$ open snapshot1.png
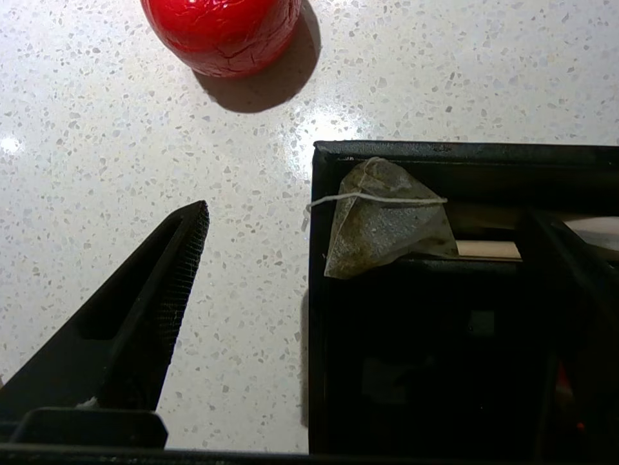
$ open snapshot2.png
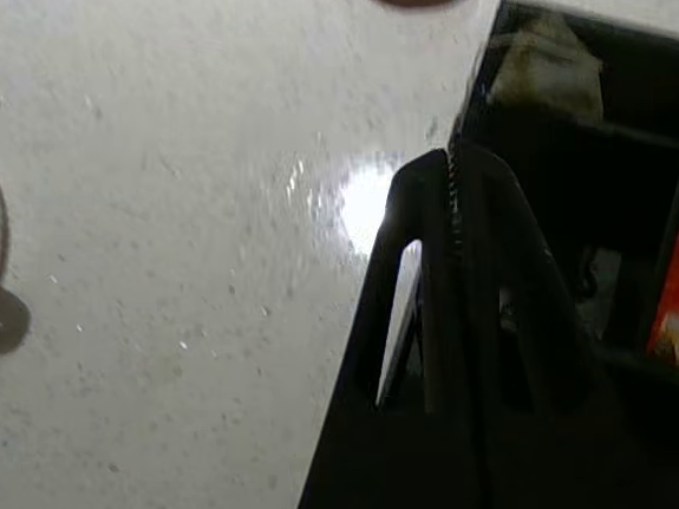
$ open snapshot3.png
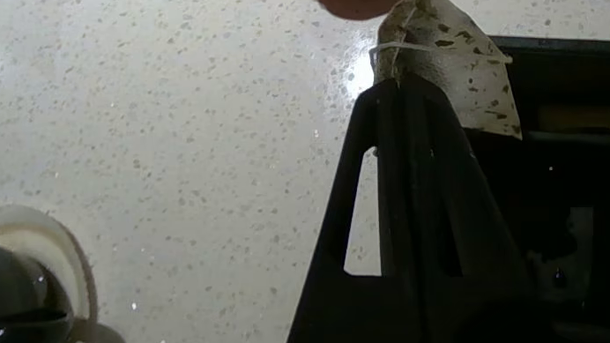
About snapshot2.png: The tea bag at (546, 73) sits 26.6 centimetres from the camera.
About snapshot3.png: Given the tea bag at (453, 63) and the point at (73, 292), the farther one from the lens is the point at (73, 292).
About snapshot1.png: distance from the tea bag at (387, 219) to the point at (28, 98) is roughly 24.4 centimetres
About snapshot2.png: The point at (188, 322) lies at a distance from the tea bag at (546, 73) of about 18.1 centimetres.
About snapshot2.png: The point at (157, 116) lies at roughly 36.4 centimetres from the camera.
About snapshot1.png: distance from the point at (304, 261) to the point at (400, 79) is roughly 11.0 centimetres
